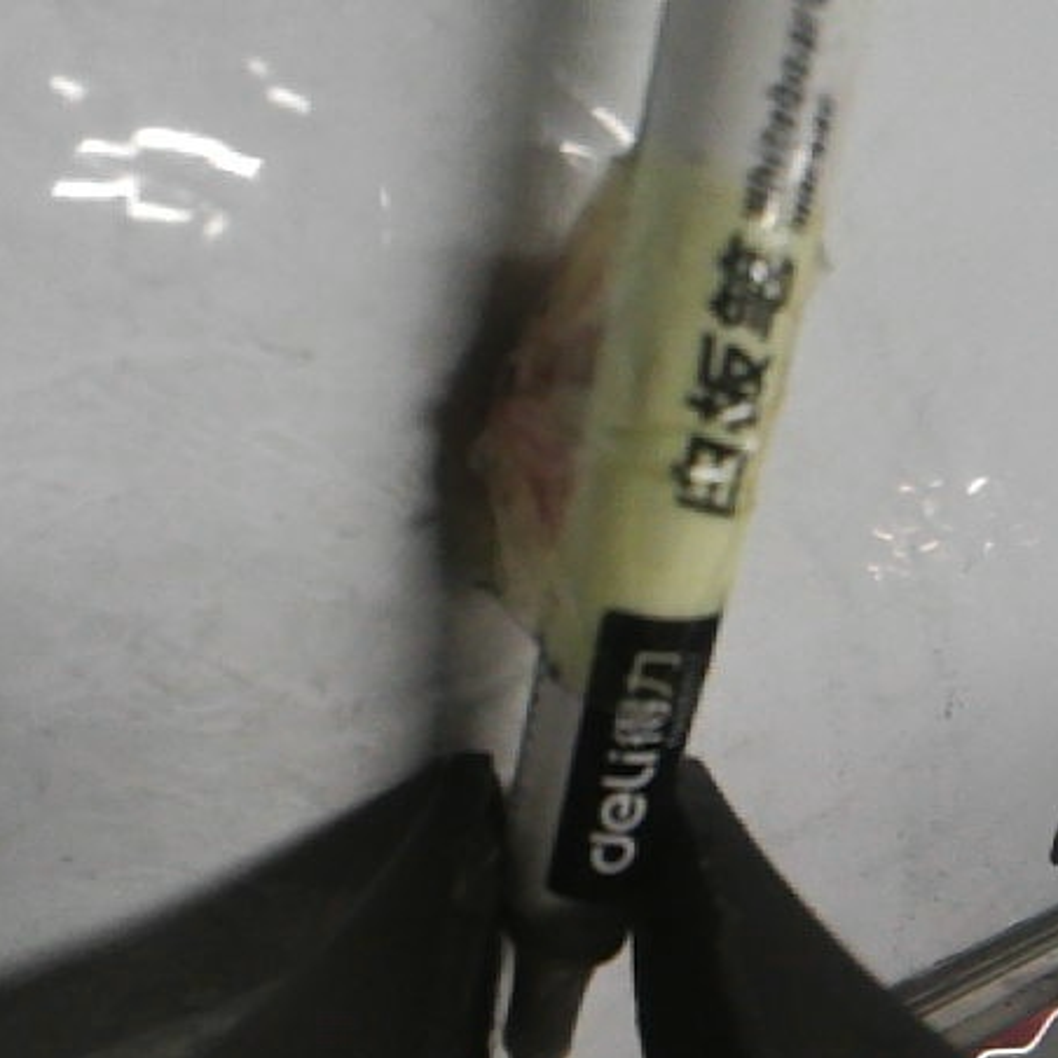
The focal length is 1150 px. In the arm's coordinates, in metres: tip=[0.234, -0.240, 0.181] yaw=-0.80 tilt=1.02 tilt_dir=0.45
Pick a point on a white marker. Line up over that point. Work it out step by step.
White marker: pixel (708, 469)
Where the gripper would land: (575, 843)
Offset right in the image ≈ -0.014 m, after correcting for the viewing angle (in raw pixels, the point is right of the landing spot)
Offset up in the image ≈ 0.013 m
Image right, in the arm's axes = (cos(yaw), sin(yaw)) = (cos(-0.80), sin(-0.80)) = (0.697, -0.717)
Image up, in the arm's axes = (-sin(yaw), cos(yaw)) = (0.717, 0.697)
Move = offset right × image right + offset up × image up = -0.014 × (0.697, -0.717) + 0.013 × (0.717, 0.697) = (0.000, 0.019) m
New position = tip + move = (0.234, -0.240) + (0.000, 0.019) = (0.234, -0.221) m
Length of the move = √(0.000² + 0.019²) = 0.019 m
Lined up before the move (within 0.02 m)? 0.019 < 0.02, so yes
